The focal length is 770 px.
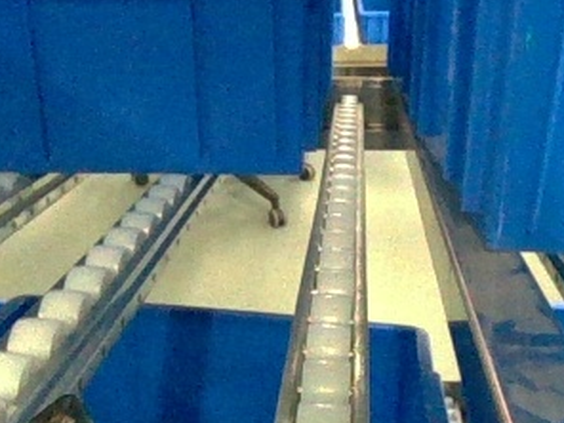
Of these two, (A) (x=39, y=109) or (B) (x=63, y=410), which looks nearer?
(B) (x=63, y=410)

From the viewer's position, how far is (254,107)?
2.147 feet

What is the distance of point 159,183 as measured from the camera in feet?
2.157

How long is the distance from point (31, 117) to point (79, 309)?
0.301m

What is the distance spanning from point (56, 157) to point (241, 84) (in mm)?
174

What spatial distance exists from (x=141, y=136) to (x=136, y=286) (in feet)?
0.646

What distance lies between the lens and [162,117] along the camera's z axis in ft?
2.177

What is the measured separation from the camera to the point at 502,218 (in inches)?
15.66

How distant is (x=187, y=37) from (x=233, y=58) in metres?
0.040

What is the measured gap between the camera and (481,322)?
13.63 inches

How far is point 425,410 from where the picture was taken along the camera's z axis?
2.403 ft

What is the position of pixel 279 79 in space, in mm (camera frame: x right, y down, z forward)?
(-1, -109, 645)

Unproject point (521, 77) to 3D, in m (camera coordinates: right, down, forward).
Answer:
(0.116, -0.066, 0.370)

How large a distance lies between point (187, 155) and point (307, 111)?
4.34 inches

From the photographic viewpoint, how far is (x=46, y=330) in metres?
0.389

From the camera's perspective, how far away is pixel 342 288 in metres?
0.438

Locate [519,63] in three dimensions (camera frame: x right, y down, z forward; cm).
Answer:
(11.5, -7.2, 36.8)

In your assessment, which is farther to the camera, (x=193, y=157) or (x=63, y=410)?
(x=193, y=157)

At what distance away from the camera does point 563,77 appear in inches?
14.40

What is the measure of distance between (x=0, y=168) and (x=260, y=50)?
25.1 cm
